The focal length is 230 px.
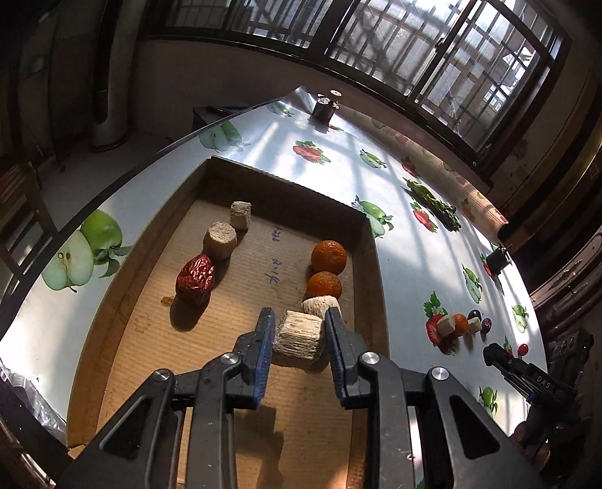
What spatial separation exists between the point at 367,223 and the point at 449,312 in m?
0.188

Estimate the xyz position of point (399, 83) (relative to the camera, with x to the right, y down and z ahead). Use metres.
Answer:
(0.589, -1.005, 0.998)

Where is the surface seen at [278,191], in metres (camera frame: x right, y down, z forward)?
(-0.024, -0.069, 0.254)

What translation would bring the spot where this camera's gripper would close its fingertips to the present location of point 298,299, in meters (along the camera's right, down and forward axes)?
(-0.001, 0.007, 0.074)

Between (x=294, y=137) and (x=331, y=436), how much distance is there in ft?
1.569

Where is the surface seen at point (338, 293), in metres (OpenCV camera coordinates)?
(0.033, 0.035, 0.198)

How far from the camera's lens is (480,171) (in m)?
1.067

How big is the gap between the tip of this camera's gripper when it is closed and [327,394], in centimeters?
8.7

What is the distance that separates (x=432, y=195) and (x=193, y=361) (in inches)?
21.97

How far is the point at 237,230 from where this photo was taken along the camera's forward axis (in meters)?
0.226

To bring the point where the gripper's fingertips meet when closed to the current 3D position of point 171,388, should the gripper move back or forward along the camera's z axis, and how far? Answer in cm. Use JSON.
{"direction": "back", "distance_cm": 7.1}

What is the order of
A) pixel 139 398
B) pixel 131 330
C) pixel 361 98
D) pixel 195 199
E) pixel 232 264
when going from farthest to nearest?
pixel 361 98 → pixel 195 199 → pixel 232 264 → pixel 131 330 → pixel 139 398

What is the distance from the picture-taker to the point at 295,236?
251 mm

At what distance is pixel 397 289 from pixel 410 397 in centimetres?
22.3

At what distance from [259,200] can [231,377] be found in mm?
218

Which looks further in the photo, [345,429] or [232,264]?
[232,264]

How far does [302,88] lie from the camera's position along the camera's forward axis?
56.0cm

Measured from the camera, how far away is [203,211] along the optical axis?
8.90 inches

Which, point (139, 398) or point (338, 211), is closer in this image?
point (139, 398)

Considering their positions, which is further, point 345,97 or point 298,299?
point 345,97

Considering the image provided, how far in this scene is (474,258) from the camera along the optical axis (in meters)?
0.443

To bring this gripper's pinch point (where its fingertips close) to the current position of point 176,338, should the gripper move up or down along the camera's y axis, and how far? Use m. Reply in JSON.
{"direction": "down", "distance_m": 0.027}

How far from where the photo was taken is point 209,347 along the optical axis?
150 millimetres

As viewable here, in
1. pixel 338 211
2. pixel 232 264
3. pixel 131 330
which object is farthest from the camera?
pixel 338 211

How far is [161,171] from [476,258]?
64.1 centimetres

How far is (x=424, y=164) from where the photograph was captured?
0.611m

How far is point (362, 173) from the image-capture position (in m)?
0.433
